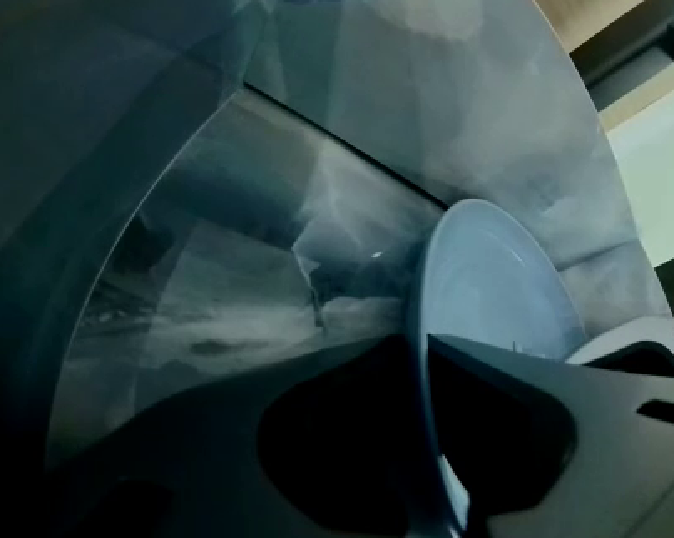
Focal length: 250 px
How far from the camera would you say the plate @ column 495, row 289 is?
about 6.4 inches

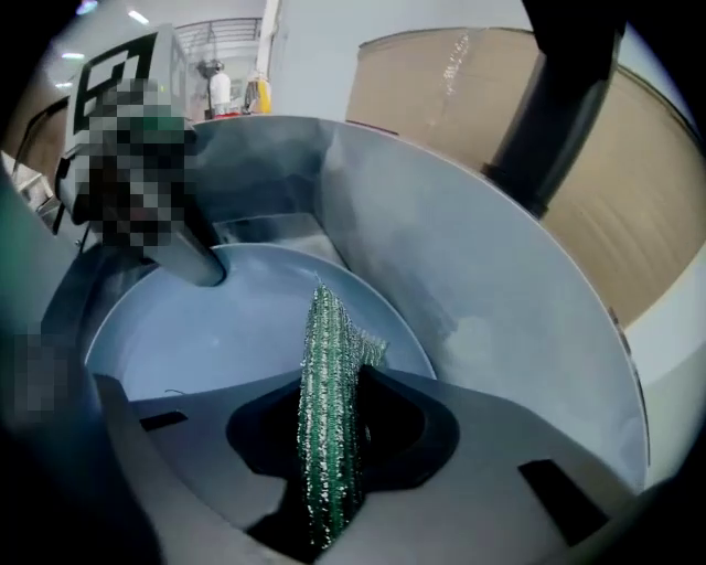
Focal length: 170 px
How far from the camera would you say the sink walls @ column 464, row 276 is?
about 2.9 inches

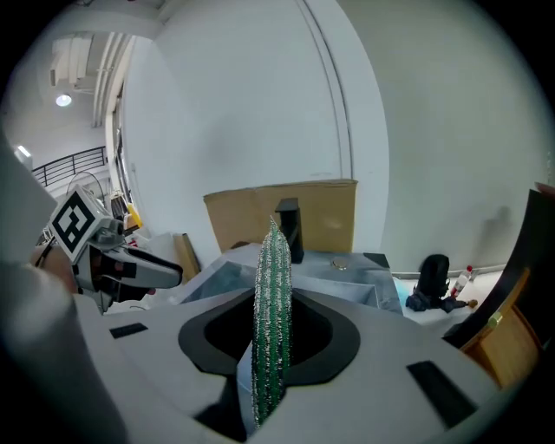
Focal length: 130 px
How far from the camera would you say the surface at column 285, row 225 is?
about 12.5 inches

